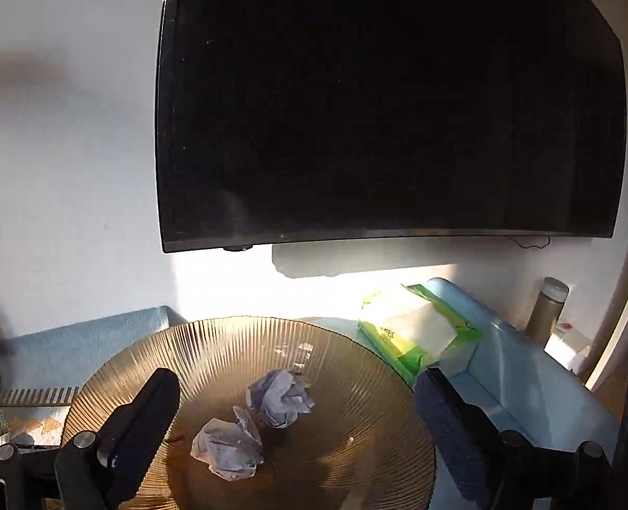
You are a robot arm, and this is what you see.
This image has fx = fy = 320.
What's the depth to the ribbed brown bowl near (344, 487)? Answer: 19.5 cm
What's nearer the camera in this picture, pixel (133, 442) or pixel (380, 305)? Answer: pixel (133, 442)
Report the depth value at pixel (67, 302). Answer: 30.5 cm
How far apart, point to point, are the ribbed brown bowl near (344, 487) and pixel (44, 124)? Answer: 44.8 cm
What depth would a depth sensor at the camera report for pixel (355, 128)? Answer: 25.0 cm
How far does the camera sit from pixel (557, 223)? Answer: 41.5 cm
